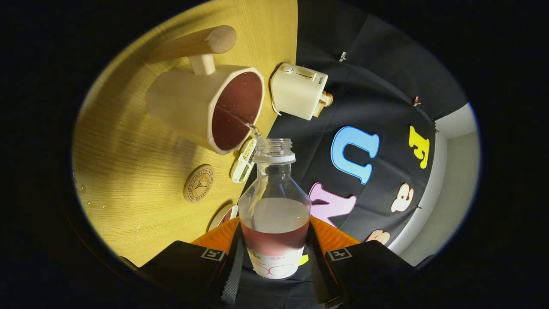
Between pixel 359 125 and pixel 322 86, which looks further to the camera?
pixel 359 125

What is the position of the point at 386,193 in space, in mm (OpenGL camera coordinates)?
(663, -234, -654)

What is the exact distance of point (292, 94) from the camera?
35.0 cm

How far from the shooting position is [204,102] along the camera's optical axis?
6.3 cm

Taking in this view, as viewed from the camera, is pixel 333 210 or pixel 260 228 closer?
pixel 260 228

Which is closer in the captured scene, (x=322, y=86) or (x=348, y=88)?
(x=322, y=86)

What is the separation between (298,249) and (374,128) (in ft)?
2.82

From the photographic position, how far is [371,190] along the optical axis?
65.7 centimetres

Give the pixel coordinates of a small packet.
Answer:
(243, 159)

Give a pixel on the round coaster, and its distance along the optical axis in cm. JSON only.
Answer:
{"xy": [198, 183], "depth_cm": 21.1}

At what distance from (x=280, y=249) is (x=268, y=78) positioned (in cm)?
43.5

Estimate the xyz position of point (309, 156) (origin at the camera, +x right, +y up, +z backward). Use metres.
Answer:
(0.152, 0.021, -0.676)

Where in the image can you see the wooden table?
[125, 171]

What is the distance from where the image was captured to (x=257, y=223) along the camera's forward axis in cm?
9.4

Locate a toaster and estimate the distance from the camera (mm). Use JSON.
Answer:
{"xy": [298, 90], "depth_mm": 330}

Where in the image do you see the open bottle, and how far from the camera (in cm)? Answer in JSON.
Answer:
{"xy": [275, 201], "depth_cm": 9.8}

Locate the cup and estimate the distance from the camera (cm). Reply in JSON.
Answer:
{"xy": [201, 103], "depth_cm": 6.4}

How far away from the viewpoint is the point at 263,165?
0.339 feet

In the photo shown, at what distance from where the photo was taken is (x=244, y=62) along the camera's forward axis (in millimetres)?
212

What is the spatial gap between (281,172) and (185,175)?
16.6 centimetres

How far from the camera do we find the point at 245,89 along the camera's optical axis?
110 mm

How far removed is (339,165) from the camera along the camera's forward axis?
66.8 cm

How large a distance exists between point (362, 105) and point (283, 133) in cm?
54.0
